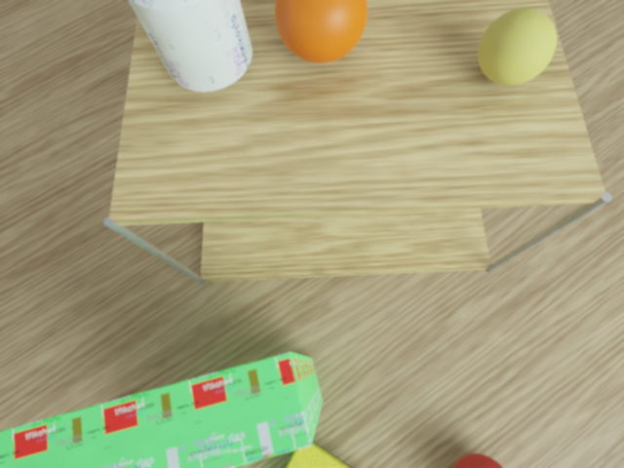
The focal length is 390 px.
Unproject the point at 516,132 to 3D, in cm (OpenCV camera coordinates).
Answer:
(18.0, -9.0, 34.6)

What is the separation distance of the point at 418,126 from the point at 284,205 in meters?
0.141

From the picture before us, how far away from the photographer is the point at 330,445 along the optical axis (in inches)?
19.97

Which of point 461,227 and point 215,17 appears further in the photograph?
point 461,227

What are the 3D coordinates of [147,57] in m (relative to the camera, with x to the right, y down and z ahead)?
(-0.165, -0.177, 0.393)

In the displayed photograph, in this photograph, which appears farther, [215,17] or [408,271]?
[408,271]

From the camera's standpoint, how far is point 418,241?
1.886ft

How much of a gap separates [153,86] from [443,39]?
285 millimetres

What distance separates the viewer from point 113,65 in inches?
28.40

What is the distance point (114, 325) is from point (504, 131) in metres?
0.556

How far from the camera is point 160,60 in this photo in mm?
391

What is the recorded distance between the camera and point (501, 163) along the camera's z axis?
0.337m

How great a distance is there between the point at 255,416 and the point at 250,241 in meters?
0.362

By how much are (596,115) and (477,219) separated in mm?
284

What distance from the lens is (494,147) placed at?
34.2 centimetres

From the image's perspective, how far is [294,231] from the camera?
589 millimetres

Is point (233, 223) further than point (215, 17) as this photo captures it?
Yes

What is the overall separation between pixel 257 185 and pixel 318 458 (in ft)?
1.153

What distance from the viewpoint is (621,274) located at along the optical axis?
1.828ft

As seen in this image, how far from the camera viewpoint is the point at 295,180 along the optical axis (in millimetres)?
341

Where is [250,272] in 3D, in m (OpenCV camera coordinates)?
(-0.090, 0.056, 0.573)
